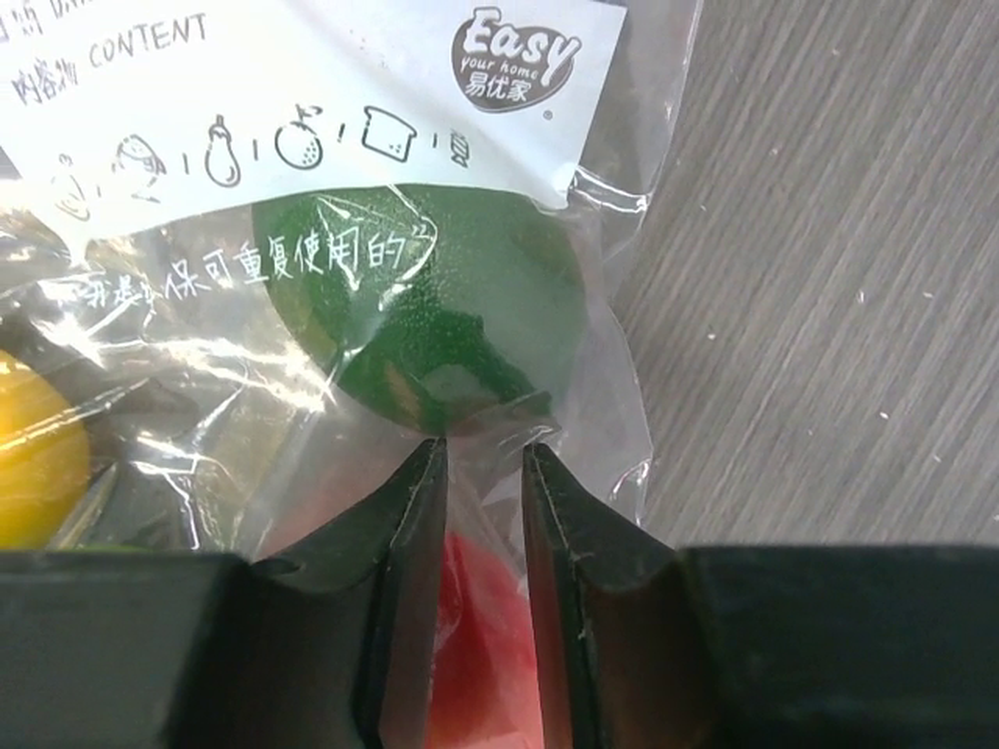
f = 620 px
Working up from the photo's lower edge, would the label @ (153, 113) be met sooner than the green fruit @ (434, 300)? no
If the photo is rotated 180 degrees, on which side of the green fruit @ (434, 300) does the label @ (153, 113) appear, right or left? right
If this image were mirrored top-to-bottom, would the green fruit @ (434, 300) then be to the left or right of the label @ (153, 113)? right
